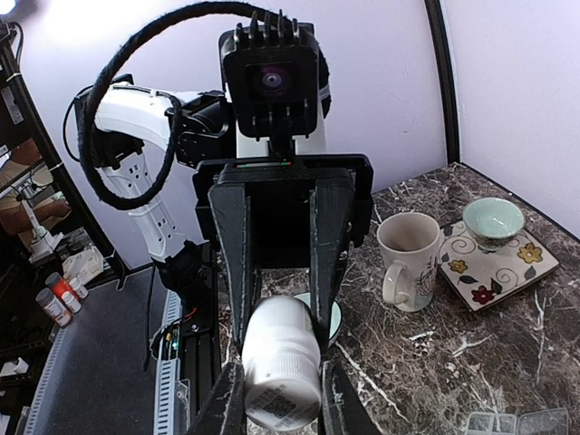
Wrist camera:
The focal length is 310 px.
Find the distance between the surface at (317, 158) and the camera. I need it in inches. Roughly 7 inches
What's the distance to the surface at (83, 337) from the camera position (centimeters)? Roughly 62 centimeters
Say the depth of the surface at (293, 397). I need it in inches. Roughly 3 inches
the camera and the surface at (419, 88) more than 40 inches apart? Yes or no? No
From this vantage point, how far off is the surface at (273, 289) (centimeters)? Roughly 60 centimeters
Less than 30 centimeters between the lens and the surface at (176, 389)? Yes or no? No
